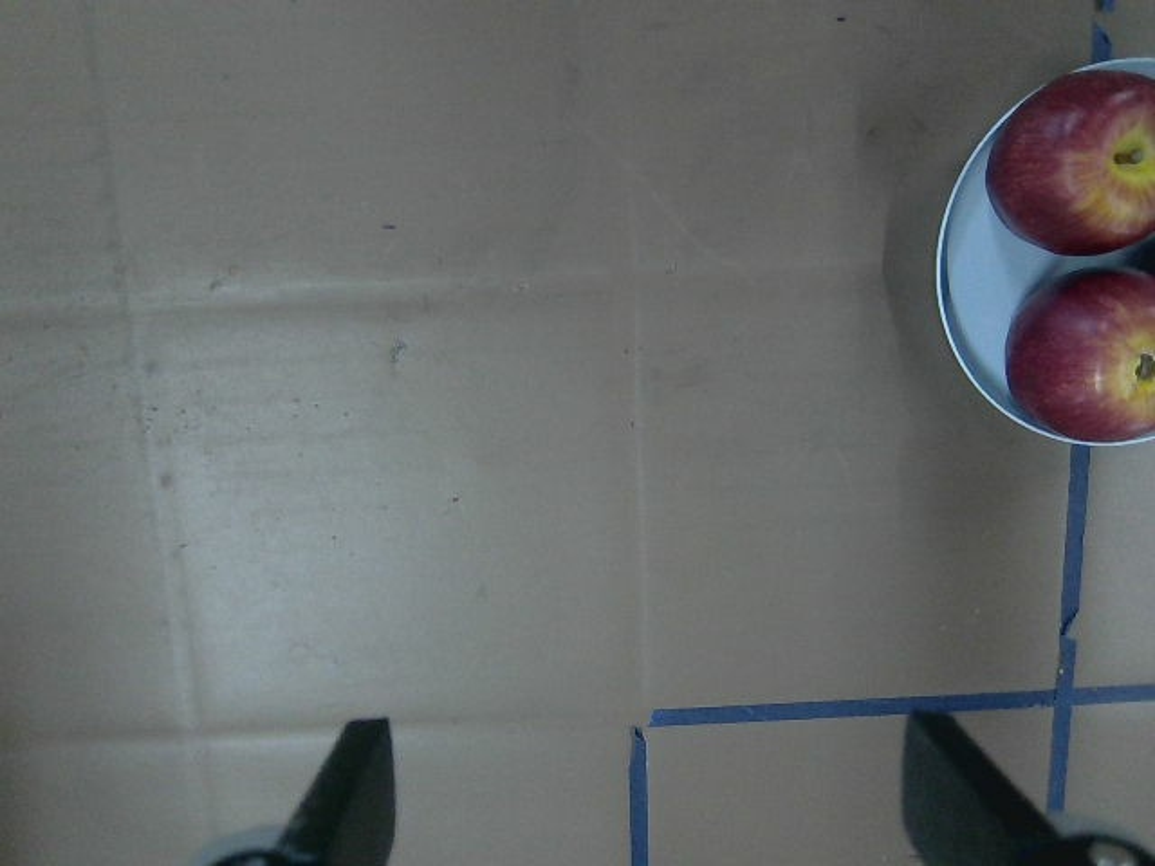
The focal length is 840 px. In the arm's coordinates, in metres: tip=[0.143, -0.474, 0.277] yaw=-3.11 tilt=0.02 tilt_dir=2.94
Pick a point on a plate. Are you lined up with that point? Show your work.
Plate: pixel (988, 269)
Going straight down, the gripper lands at: (599, 490)
Error right in the picture ≈ 0.192 m
Error up in the picture ≈ 0.107 m
Picture right, in the arm's axes = (cos(yaw), sin(yaw)) = (cos(-3.11), sin(-3.11)) = (-1.000, -0.032)
Picture up, in the arm's axes = (-sin(yaw), cos(yaw)) = (0.032, -1.000)
Move = error right × picture right + error up × picture up = 0.192 × (-1.000, -0.032) + 0.107 × (0.032, -1.000) = (-0.189, -0.113) m
Target = tip + move = (0.143, -0.474) + (-0.189, -0.113) = (-0.046, -0.587) m
Distance to move = √((-0.189)² + (-0.113)²) = 0.220 m
Lined up (within 0.02 m)? 0.220 ≥ 0.02, so no
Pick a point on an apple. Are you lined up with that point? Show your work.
Apple: pixel (1072, 152)
Going straight down, the gripper lands at: (599, 490)
Error right in the picture ≈ 0.195 m
Error up in the picture ≈ 0.149 m
Picture right, in the arm's axes = (cos(yaw), sin(yaw)) = (cos(-3.11), sin(-3.11)) = (-1.000, -0.032)
Picture up, in the arm's axes = (-sin(yaw), cos(yaw)) = (0.032, -1.000)
Move = error right × picture right + error up × picture up = 0.195 × (-1.000, -0.032) + 0.149 × (0.032, -1.000) = (-0.190, -0.155) m
Target = tip + move = (0.143, -0.474) + (-0.190, -0.155) = (-0.047, -0.629) m
Distance to move = √((-0.190)² + (-0.155)²) = 0.245 m
Lined up (within 0.02 m)? 0.245 ≥ 0.02, so no
